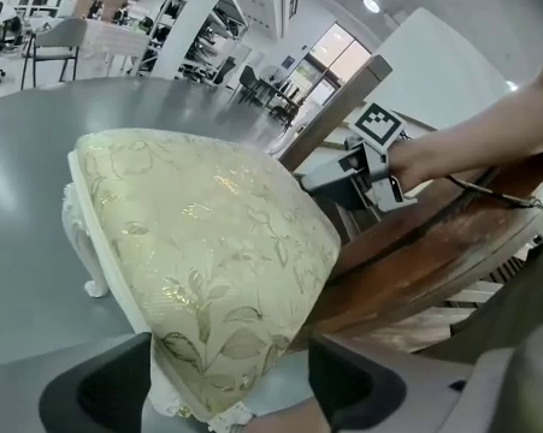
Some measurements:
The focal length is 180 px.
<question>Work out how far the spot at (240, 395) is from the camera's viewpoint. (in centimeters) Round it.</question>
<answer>Roughly 7 centimeters.</answer>
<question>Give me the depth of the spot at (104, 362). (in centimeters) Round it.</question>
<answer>3 centimeters.</answer>
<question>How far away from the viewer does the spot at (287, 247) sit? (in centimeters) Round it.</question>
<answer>About 17 centimeters.</answer>
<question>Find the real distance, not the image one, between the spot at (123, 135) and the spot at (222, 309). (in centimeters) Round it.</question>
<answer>That's roughly 17 centimeters.</answer>
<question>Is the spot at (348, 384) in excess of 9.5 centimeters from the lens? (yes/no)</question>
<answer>No</answer>
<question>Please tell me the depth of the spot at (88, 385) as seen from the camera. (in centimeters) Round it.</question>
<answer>Around 2 centimeters.</answer>
